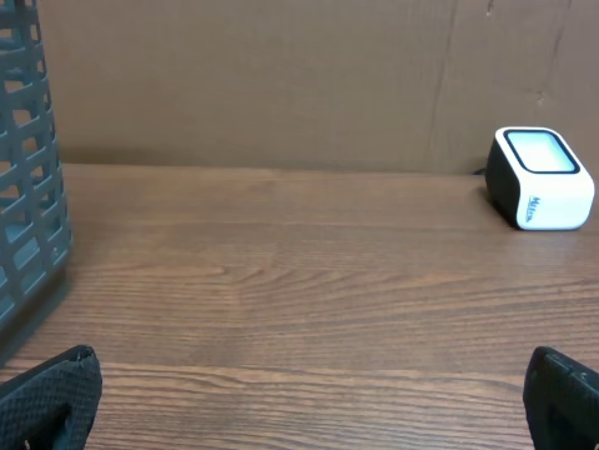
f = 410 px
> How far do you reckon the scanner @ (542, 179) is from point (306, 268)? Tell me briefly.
The Euclidean distance from the scanner @ (542, 179) to point (306, 268) measures 28.5 cm.
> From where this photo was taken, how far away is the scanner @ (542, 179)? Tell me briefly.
Relative to the camera, the scanner @ (542, 179) sits at a depth of 44.8 cm.
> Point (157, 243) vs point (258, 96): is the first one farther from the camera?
No
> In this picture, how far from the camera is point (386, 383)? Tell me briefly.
The estimated depth of point (386, 383) from the camera is 28.9 cm.
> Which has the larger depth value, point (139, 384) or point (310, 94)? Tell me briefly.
Of point (139, 384) and point (310, 94), the camera is farther from point (310, 94).
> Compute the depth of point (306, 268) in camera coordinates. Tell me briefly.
In camera coordinates, point (306, 268) has a depth of 40.6 cm.
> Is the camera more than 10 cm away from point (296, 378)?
Yes
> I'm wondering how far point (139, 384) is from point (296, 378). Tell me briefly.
Measured point to point, point (296, 378) and point (139, 384) are 11.1 cm apart.
